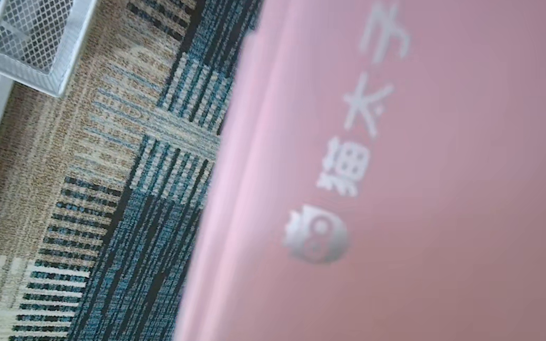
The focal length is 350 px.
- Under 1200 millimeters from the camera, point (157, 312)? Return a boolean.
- true
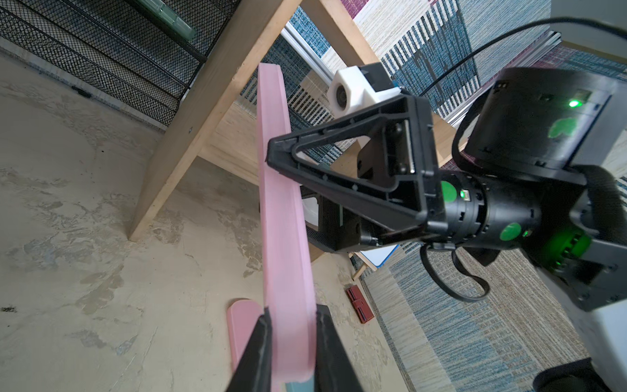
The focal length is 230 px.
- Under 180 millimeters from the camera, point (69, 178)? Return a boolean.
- false
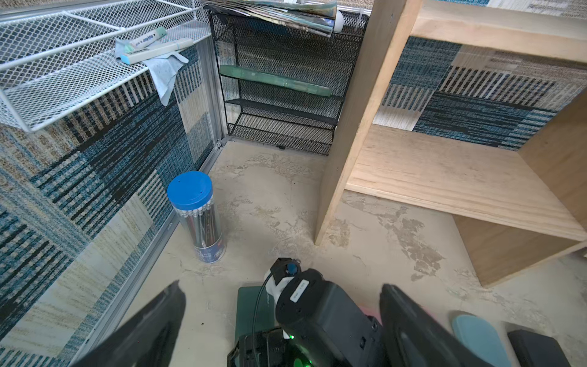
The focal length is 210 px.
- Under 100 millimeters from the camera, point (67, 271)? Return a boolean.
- false
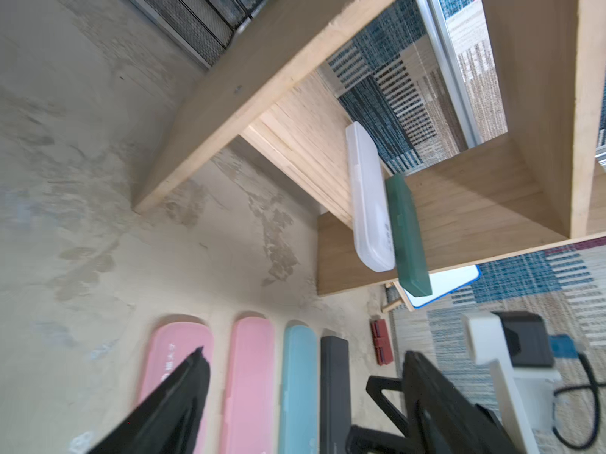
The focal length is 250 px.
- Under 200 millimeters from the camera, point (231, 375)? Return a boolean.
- false
